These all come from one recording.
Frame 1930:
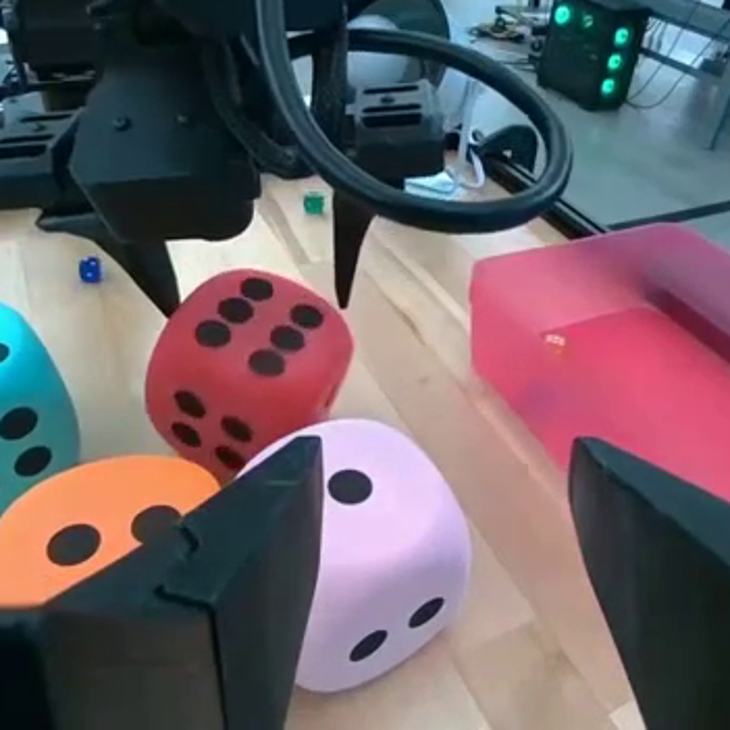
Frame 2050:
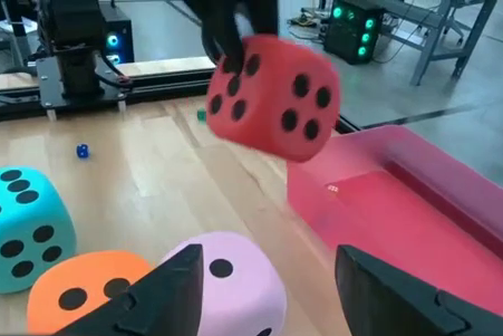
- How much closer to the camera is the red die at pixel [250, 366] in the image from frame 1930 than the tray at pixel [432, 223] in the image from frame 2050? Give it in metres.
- 0.127 metres
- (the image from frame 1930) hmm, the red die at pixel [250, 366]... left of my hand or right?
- Left
